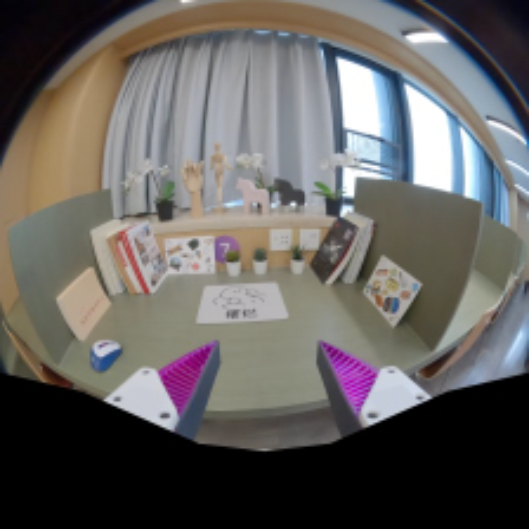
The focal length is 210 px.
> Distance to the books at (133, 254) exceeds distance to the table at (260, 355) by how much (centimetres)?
14.9 cm
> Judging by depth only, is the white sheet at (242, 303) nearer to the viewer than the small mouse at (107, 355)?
no
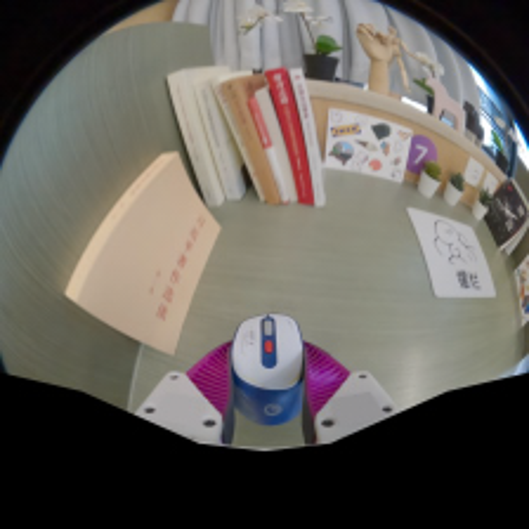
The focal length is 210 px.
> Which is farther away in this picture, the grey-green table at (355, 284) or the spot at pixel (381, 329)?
the grey-green table at (355, 284)
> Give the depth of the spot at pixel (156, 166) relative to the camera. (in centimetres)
20.5 cm
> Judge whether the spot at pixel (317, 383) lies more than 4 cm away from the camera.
yes
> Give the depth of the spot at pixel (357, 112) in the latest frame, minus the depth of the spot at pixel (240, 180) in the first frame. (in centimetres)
-49.8 cm
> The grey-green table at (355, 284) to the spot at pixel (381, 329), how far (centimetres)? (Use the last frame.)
7.2 cm
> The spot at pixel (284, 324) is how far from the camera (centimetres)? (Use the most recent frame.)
13.7 cm
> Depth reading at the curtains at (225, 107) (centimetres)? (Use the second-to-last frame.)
89.2 cm
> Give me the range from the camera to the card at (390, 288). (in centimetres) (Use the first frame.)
54.7 cm
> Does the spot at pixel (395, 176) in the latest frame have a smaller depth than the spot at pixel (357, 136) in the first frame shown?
yes
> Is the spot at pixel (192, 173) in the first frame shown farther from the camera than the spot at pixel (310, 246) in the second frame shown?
yes
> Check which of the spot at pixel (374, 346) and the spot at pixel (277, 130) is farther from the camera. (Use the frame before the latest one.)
the spot at pixel (277, 130)
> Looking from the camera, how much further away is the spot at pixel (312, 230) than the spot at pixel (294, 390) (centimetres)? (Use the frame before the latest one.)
47.1 cm
